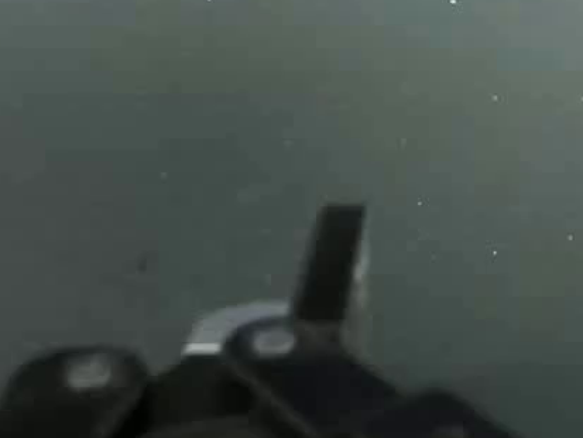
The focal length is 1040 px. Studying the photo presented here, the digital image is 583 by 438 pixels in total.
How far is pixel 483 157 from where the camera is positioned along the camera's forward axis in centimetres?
55.7

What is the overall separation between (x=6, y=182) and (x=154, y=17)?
0.367 ft

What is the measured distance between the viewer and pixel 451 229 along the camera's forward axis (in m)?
0.58

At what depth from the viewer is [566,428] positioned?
0.65 m

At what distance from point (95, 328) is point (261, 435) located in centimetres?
48.0

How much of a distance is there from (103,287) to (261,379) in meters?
0.47

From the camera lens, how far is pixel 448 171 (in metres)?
0.56

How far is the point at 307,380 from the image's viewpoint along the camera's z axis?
0.11 meters

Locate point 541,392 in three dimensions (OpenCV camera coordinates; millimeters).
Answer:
(155, 107, 636)

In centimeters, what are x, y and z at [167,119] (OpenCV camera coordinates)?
(-6.1, -5.0, 53.2)

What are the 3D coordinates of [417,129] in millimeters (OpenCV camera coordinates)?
(67, -48, 547)

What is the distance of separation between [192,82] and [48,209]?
0.10 meters

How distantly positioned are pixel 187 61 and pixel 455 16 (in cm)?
13.6

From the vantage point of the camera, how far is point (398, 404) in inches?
3.85

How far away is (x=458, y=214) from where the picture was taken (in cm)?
57.2

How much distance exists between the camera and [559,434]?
2.141ft

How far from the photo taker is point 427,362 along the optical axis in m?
0.62
